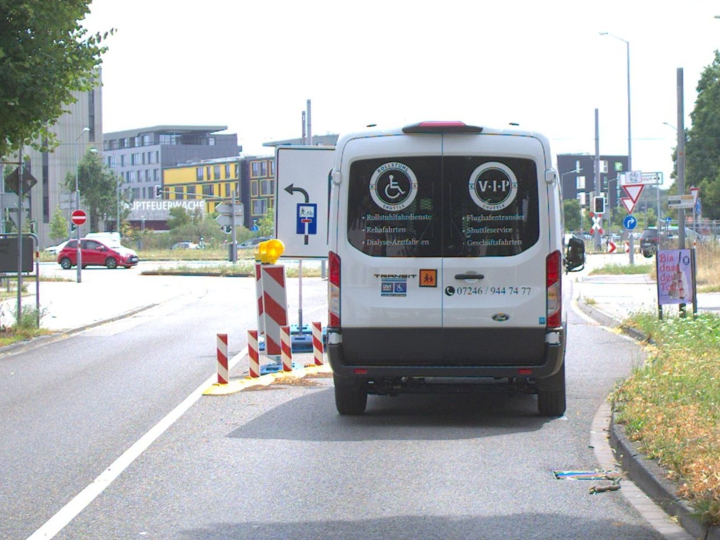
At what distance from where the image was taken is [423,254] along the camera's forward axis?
50.2ft

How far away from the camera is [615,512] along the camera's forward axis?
432 inches

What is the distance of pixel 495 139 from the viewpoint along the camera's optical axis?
1535cm

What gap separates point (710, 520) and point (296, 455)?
15.3 ft

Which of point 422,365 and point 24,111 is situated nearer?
point 422,365

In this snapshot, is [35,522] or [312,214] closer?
[35,522]

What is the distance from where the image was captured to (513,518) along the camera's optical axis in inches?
419

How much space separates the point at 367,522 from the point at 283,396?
8.35 meters

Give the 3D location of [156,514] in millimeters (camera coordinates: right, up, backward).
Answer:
(-1120, -1340, -10632)

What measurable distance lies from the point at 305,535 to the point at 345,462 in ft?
10.6

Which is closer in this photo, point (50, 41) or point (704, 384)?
point (704, 384)

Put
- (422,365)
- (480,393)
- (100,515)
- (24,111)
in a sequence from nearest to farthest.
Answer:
(100,515) < (422,365) < (480,393) < (24,111)

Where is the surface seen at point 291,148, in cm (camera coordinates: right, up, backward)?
(-96, 169, -2701)

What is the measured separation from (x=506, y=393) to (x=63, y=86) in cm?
1575

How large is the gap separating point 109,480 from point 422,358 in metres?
3.75

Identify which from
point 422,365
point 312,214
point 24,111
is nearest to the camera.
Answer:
point 422,365

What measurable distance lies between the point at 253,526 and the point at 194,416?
6.57 meters

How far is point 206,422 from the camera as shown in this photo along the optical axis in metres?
16.2

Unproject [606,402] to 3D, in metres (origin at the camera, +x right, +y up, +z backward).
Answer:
(2.32, -1.23, -18.01)

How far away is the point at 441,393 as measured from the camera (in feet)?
53.7

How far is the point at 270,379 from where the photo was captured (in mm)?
20290

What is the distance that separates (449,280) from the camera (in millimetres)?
15230

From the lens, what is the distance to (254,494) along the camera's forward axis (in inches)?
456
